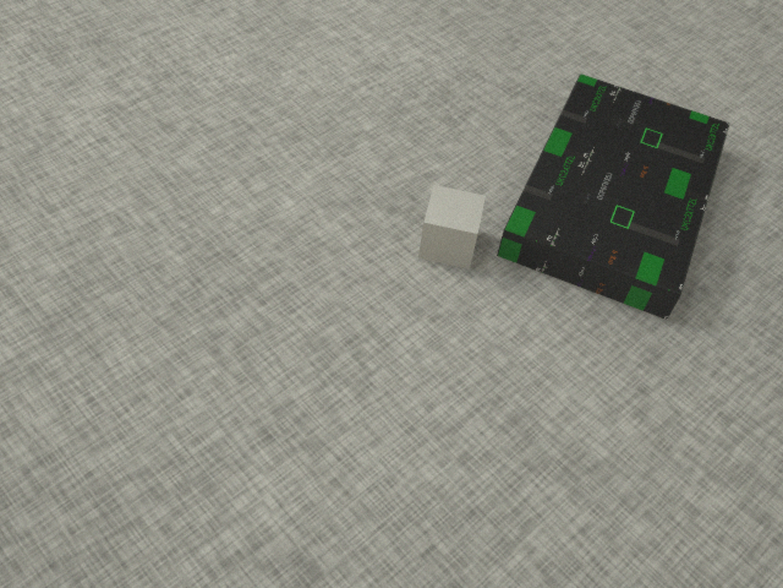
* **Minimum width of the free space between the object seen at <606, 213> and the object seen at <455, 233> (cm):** 1
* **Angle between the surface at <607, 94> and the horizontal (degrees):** 0
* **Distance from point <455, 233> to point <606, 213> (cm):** 7
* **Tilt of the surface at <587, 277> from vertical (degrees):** 0
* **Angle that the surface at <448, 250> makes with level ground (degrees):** 90
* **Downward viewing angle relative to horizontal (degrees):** 52
